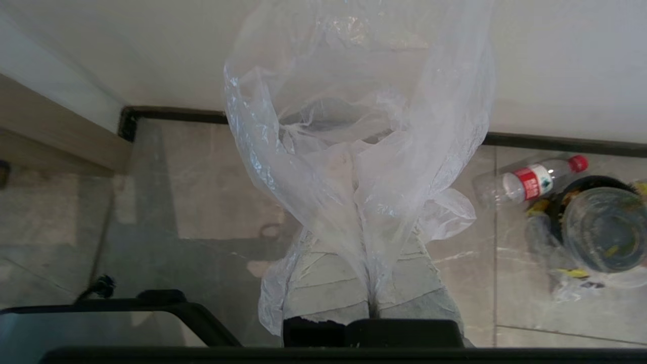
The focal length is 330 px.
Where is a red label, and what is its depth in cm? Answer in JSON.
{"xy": [526, 176], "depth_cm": 61.9}
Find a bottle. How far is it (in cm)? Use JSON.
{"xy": [508, 188], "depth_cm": 66.3}
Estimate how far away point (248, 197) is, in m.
0.701
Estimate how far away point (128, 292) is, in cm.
67.7
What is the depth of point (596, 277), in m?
0.610
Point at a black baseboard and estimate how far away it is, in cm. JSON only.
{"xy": [519, 140], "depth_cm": 67.4}
